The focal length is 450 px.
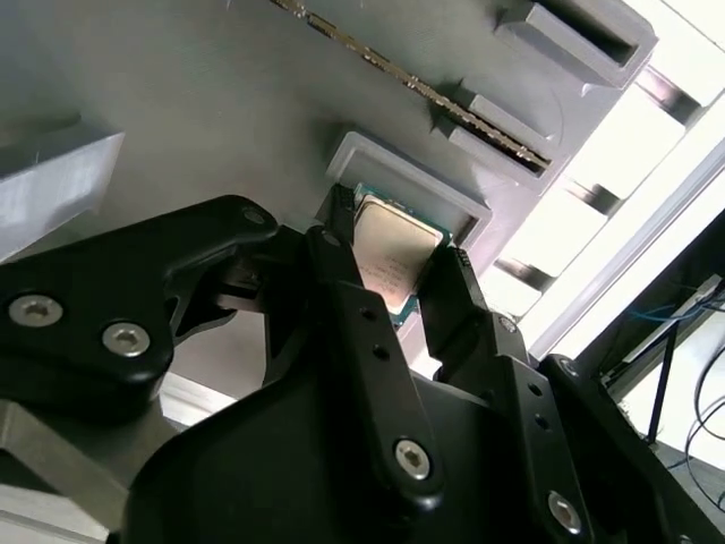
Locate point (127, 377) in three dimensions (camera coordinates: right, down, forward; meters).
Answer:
(-0.033, 0.015, 0.063)

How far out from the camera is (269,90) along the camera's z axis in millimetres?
147

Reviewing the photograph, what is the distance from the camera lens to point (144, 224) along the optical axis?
92 millimetres

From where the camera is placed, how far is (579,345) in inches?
8.01

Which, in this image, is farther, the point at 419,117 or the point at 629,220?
the point at 629,220

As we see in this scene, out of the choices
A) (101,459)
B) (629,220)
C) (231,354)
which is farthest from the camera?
(231,354)

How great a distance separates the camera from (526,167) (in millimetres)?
137

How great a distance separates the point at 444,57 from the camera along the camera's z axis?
142 mm

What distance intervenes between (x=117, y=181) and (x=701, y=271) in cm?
111.2

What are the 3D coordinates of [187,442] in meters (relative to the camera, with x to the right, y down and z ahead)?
(-0.024, 0.024, 0.061)

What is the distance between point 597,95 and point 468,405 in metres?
0.118

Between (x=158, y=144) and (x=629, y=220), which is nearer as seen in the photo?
(x=158, y=144)

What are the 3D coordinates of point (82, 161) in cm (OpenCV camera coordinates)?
(-8.9, -3.4, 14.1)

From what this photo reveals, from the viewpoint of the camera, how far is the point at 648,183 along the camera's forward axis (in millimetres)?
168

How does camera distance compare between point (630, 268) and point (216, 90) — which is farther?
point (630, 268)

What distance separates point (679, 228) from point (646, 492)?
135 mm

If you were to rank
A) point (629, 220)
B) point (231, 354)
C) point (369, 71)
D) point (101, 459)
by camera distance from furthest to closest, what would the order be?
point (231, 354) → point (629, 220) → point (369, 71) → point (101, 459)

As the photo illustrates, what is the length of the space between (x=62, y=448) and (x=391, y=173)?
117 mm

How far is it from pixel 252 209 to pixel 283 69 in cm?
5.9

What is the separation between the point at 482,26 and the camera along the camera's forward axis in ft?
0.451

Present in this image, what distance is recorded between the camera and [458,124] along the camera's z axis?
0.135m

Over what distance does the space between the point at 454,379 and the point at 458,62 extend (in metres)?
0.098

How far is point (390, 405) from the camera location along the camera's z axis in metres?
0.071
